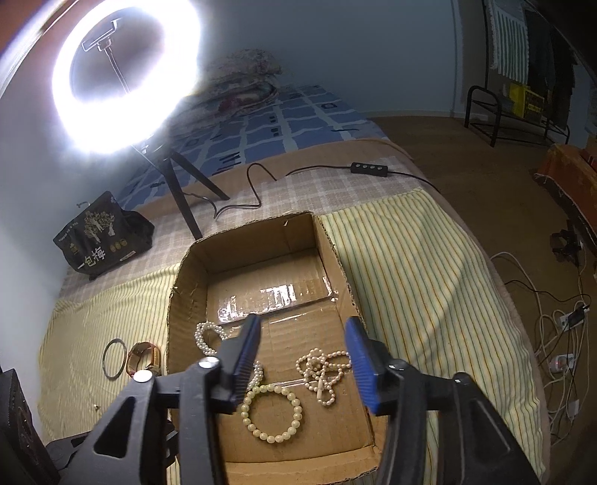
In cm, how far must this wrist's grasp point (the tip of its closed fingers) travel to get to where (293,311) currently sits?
12.4

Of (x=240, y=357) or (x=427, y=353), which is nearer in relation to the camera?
(x=240, y=357)

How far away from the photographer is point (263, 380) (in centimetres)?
20.9

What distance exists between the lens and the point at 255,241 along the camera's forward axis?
27.9 centimetres

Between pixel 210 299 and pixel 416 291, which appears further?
pixel 210 299

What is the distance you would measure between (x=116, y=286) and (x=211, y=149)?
556 millimetres

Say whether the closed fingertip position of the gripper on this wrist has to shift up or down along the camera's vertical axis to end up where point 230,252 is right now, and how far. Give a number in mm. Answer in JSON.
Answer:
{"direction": "up", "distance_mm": 45}

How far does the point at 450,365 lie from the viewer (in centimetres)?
18.2

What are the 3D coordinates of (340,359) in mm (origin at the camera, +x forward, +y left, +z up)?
(210, -39, -99)

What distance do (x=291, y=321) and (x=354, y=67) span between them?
5.420 feet

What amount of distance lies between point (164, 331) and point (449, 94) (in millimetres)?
2233

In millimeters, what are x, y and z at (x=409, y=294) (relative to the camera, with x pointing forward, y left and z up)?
(237, -123, -39)

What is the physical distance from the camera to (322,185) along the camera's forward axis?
394 mm

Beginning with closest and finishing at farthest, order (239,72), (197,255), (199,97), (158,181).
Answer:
(197,255), (158,181), (239,72), (199,97)

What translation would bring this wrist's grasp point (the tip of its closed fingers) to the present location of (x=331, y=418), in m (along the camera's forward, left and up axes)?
(0.044, -0.028, -0.111)

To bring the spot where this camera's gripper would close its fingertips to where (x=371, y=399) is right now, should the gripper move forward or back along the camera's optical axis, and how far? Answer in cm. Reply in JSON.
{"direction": "back", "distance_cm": 6.4}

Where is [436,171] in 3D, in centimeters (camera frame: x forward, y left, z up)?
(90.9, -65.6, 42.5)

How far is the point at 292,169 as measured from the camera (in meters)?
0.449

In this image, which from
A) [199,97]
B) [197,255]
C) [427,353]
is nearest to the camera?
[427,353]

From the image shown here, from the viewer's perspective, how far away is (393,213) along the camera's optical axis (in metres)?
0.312

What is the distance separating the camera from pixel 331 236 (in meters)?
0.311

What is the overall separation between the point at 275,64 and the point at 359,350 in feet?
3.682

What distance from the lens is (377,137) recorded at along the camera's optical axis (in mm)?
508

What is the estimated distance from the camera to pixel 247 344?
9.4cm

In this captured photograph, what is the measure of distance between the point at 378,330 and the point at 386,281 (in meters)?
0.061

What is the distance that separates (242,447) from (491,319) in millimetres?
306

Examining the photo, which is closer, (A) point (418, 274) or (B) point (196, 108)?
(A) point (418, 274)
